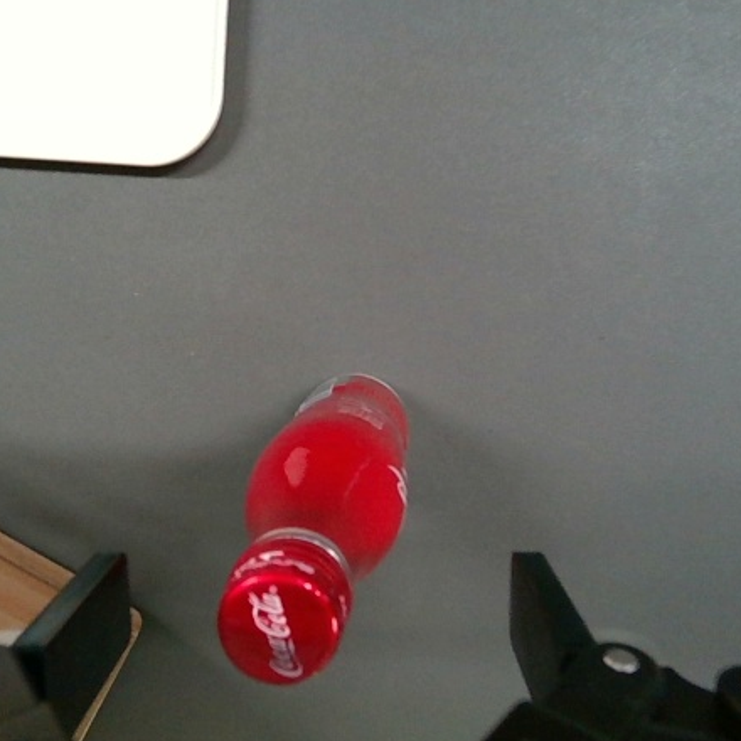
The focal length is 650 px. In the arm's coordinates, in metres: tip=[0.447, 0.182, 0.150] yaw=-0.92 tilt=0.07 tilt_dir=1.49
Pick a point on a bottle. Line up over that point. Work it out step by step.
Bottle: at (319, 509)
Going straight down, the gripper lands at: (312, 565)
Error right in the image ≈ -0.001 m
Error up in the image ≈ 0.006 m
Image right, in the arm's axes = (cos(yaw), sin(yaw)) = (cos(-0.92), sin(-0.92)) = (0.606, -0.796)
Image up, in the arm's axes = (-sin(yaw), cos(yaw)) = (0.796, 0.606)
Move = error right × image right + error up × image up = -0.001 × (0.606, -0.796) + 0.006 × (0.796, 0.606) = (0.004, 0.004) m
New position = tip + move = (0.447, 0.182) + (0.004, 0.004) = (0.451, 0.186) m
Distance to move = √(0.004² + 0.004²) = 0.006 m
Lined up before the move (within 0.02 m)? 0.006 < 0.02, so yes
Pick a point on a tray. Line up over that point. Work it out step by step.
Tray: at (24, 37)
Going straight down, the gripper lands at: (312, 565)
Error right in the image ≈ -0.151 m
Error up in the image ≈ 0.189 m
Image right, in the arm's axes = (cos(yaw), sin(yaw)) = (cos(-0.92), sin(-0.92)) = (0.606, -0.796)
Image up, in the arm's axes = (-sin(yaw), cos(yaw)) = (0.796, 0.606)
Move = error right × image right + error up × image up = -0.151 × (0.606, -0.796) + 0.189 × (0.796, 0.606) = (0.059, 0.235) m
New position = tip + move = (0.447, 0.182) + (0.059, 0.235) = (0.506, 0.417) m
Distance to move = √(0.059² + 0.235²) = 0.242 m
Lined up before the move (within 0.02 m)? 0.242 ≥ 0.02, so no
